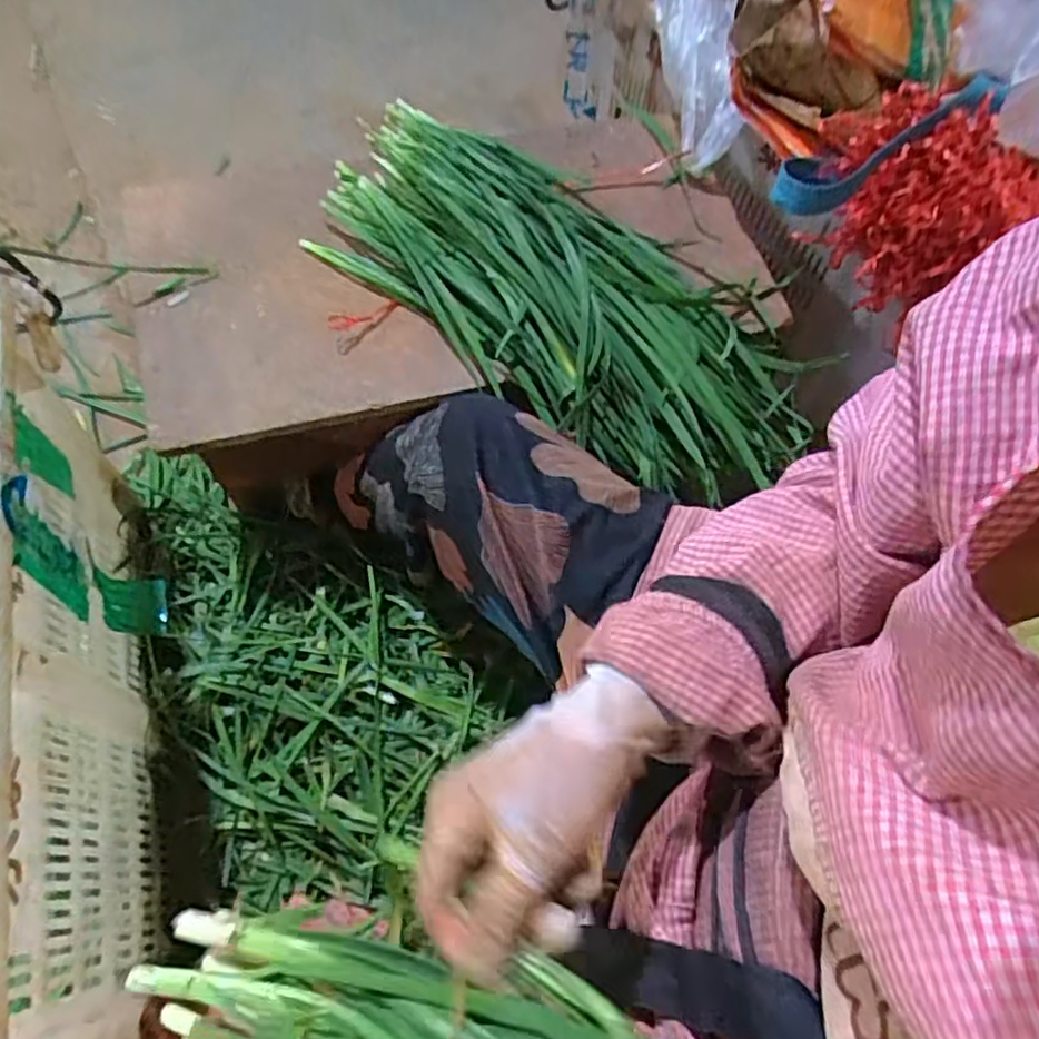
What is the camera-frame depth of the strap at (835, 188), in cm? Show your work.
Edges: (770, 200), (1007, 92)
Physical span parallel to the image plane ~ 20.2 cm
Apparent span = sqrt((1007 - 770)**2 + (200 - 92)**2) = 260 px
Focal length ~ 730 px
Distance from the camera = focal length * physical span / apparent span = 730 * 20.2 / 260 = 56.7 cm
